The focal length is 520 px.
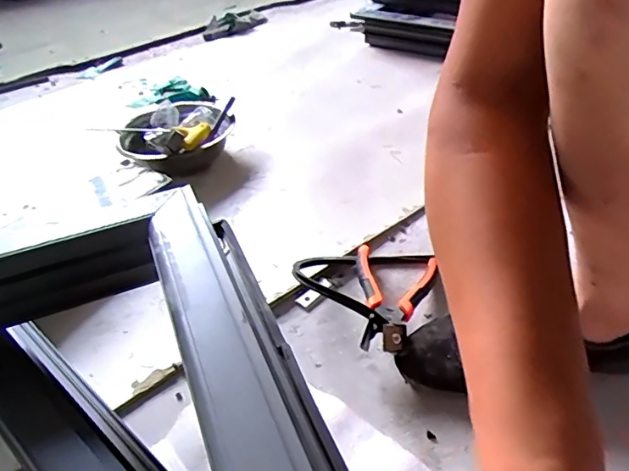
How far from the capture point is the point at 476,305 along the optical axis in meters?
0.264

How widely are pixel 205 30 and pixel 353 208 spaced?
82.0cm

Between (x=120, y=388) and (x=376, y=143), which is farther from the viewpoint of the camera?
(x=376, y=143)

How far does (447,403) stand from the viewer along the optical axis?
1.554 ft

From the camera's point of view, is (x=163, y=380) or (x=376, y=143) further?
(x=376, y=143)

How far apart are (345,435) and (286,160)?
1.576ft

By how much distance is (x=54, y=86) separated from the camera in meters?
1.137

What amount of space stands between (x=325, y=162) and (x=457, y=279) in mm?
562

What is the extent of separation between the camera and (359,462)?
422mm

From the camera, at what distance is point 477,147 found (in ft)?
0.947

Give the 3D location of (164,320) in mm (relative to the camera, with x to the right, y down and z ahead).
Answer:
(-164, 93, 569)

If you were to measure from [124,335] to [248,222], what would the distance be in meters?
0.235

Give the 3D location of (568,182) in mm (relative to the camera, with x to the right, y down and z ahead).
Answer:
(146, -31, 300)

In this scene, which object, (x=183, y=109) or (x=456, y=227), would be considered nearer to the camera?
(x=456, y=227)

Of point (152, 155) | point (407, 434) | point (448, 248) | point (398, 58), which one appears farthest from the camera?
point (398, 58)

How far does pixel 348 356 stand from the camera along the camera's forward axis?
0.524 m

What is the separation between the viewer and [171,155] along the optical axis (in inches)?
29.22

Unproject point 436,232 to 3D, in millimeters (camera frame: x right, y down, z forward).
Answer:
(68, -2, 291)

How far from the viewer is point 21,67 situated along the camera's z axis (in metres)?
1.247

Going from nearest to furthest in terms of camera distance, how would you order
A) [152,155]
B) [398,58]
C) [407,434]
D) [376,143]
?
[407,434]
[152,155]
[376,143]
[398,58]

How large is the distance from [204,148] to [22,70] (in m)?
0.750

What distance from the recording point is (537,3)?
255 millimetres

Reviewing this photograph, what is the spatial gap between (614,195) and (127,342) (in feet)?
1.538
